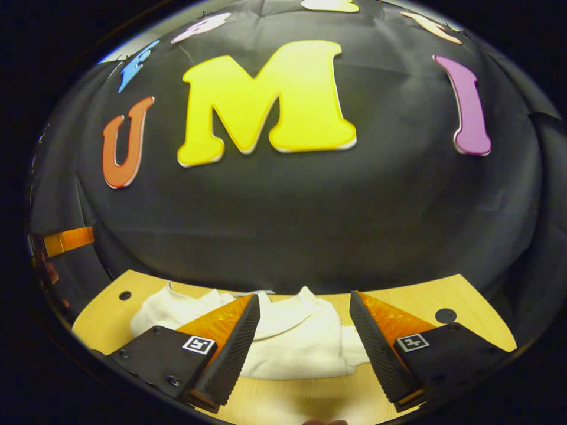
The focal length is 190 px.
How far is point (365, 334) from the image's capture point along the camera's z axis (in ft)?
0.27

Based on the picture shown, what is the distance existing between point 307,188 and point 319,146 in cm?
8.8

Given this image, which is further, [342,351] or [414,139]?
[414,139]

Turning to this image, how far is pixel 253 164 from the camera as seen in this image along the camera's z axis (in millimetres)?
347

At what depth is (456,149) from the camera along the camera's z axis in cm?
25.1

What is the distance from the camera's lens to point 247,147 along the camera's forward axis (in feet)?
1.11

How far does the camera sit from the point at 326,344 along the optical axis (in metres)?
0.24

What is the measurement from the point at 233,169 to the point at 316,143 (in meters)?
0.17

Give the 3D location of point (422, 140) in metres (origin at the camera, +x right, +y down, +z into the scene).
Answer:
(0.259, -0.161, 0.268)

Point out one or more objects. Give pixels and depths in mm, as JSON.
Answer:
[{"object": "pale yellow wood-grain bench", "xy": [452, 295], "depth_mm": 281}]

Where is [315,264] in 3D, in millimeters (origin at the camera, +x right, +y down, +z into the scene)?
(67, 127, 394)

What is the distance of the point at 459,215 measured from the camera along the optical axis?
29.8cm

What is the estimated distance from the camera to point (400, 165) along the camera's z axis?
29.4cm

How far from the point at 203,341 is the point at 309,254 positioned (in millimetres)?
338

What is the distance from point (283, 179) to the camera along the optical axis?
0.34 m

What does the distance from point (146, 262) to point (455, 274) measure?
0.98 metres

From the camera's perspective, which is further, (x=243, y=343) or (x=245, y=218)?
(x=245, y=218)

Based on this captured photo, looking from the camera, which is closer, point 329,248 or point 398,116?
point 398,116
